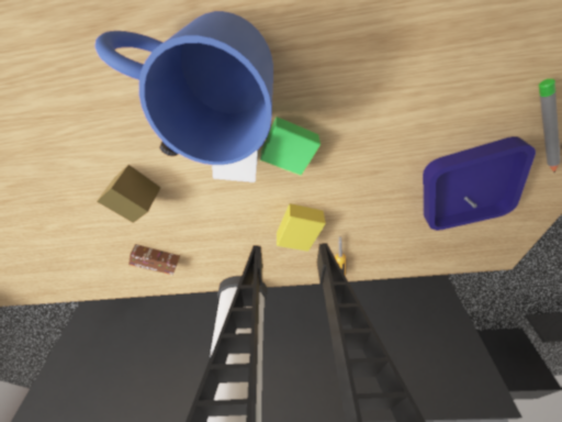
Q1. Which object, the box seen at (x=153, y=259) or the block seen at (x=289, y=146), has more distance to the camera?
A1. The box.

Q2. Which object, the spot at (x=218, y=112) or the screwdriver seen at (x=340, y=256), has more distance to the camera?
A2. The screwdriver seen at (x=340, y=256).

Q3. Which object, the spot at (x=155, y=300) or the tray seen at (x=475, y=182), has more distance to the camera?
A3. The spot at (x=155, y=300).

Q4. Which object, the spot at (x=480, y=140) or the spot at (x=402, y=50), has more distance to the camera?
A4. The spot at (x=480, y=140).

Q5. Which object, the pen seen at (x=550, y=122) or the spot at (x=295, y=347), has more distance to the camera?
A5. The spot at (x=295, y=347).

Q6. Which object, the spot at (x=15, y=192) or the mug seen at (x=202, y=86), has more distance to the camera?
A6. The spot at (x=15, y=192).

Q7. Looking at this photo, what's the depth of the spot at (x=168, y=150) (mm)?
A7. 258 millimetres.

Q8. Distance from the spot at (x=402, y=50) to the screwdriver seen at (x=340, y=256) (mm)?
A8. 274 millimetres.

